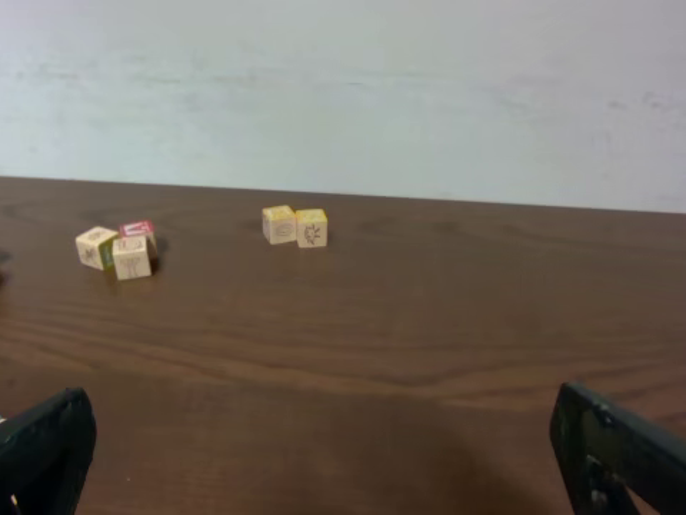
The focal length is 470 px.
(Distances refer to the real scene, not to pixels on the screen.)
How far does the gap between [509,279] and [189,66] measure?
1.412ft

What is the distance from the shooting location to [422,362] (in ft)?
1.147

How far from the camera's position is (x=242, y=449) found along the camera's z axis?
0.906 ft

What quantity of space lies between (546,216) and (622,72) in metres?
0.174

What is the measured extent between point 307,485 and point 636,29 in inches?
21.83

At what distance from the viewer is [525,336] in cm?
38.1

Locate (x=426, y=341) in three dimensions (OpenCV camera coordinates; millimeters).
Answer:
(65, 66, 371)

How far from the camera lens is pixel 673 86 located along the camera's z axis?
0.533m

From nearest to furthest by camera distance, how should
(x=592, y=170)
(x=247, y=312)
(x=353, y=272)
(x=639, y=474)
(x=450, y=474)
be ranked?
1. (x=639, y=474)
2. (x=450, y=474)
3. (x=247, y=312)
4. (x=353, y=272)
5. (x=592, y=170)

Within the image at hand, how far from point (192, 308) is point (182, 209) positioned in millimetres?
200

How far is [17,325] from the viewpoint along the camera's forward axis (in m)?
0.358

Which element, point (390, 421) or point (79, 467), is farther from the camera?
point (390, 421)

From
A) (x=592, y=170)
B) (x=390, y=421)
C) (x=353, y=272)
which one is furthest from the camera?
(x=592, y=170)

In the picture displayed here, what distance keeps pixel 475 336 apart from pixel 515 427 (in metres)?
0.086

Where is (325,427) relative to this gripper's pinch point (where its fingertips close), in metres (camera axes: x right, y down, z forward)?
(-0.005, 0.073, 0.200)

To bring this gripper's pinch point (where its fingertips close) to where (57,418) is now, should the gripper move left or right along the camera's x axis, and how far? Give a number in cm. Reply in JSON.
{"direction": "left", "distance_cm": 4.5}

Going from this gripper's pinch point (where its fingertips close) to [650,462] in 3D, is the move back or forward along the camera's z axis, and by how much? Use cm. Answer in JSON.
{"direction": "back", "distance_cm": 2.4}

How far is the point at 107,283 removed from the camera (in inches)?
16.24

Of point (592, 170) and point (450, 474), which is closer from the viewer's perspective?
point (450, 474)

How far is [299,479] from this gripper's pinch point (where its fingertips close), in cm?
19.2

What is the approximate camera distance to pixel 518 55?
0.521 m

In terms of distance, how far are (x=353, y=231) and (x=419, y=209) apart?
0.103m

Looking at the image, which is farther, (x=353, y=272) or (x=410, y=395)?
(x=353, y=272)

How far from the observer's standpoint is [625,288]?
0.451m

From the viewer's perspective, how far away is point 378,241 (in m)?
0.506

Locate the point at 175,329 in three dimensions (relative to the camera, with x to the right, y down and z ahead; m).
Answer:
(-0.136, 0.058, 0.366)

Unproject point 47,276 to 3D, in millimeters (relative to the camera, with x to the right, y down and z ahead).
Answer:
(-279, 18, 419)
